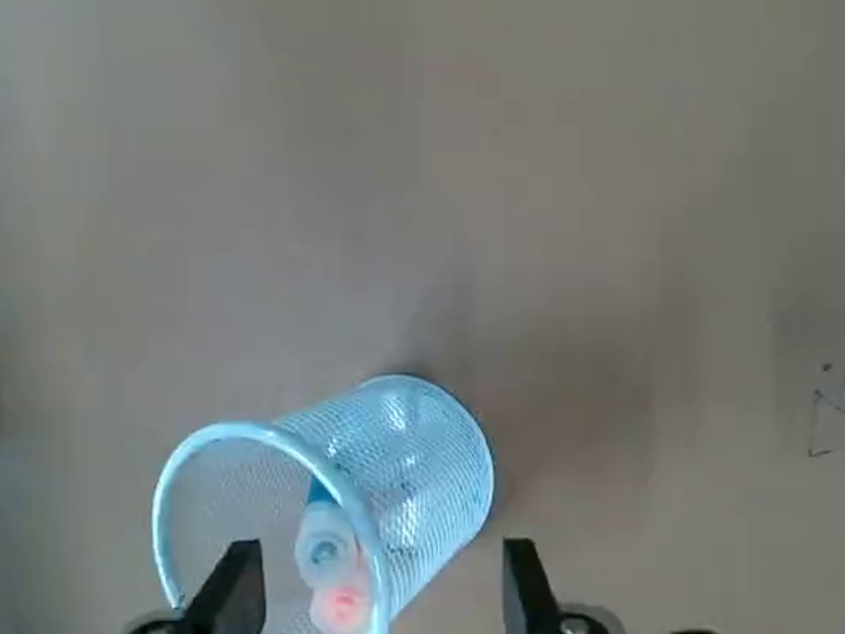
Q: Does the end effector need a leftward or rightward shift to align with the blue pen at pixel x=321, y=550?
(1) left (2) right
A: (1) left
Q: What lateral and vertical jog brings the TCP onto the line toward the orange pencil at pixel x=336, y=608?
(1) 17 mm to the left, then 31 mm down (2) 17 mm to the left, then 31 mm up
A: (1) 17 mm to the left, then 31 mm down
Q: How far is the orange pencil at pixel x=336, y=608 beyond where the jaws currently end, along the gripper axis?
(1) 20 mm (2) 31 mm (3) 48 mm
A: (2) 31 mm
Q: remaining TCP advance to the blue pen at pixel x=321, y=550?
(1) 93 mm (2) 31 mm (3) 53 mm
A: (2) 31 mm
